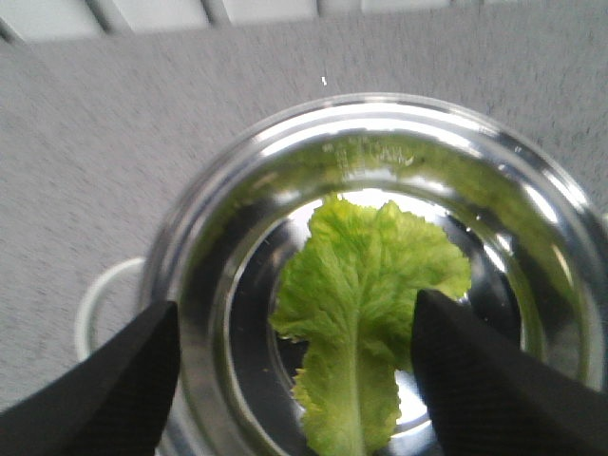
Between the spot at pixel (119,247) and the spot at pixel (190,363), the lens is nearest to the spot at pixel (190,363).
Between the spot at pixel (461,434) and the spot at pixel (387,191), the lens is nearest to the spot at pixel (461,434).
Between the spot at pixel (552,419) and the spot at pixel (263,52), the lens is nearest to the spot at pixel (552,419).
